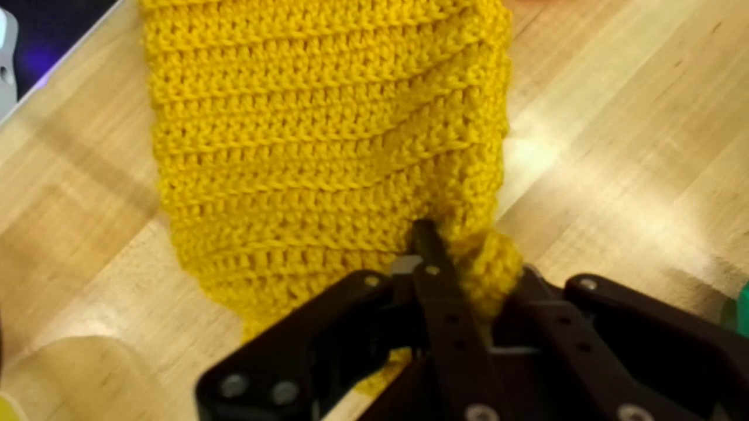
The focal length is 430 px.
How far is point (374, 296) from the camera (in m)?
0.12
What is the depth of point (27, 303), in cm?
21.5
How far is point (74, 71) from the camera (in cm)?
22.2
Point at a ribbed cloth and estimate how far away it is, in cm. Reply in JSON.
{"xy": [315, 129], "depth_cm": 18.9}
